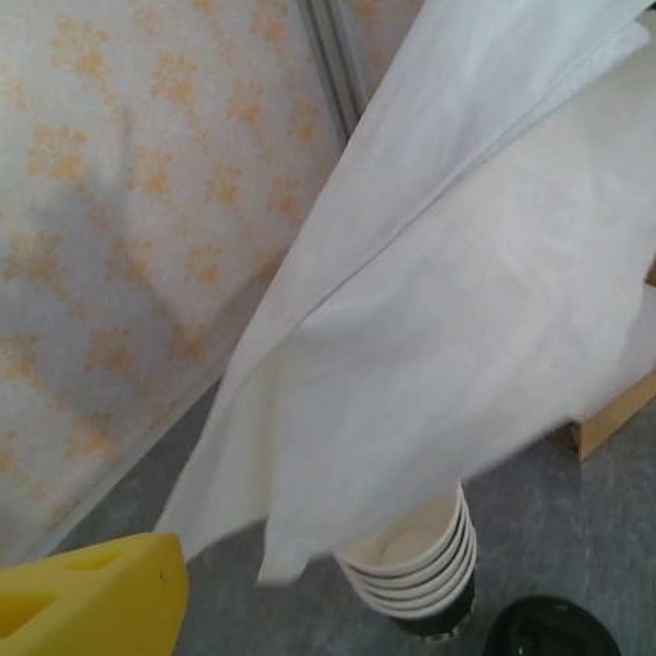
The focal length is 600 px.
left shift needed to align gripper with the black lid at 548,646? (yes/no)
no
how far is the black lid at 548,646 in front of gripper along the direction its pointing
18.7 centimetres
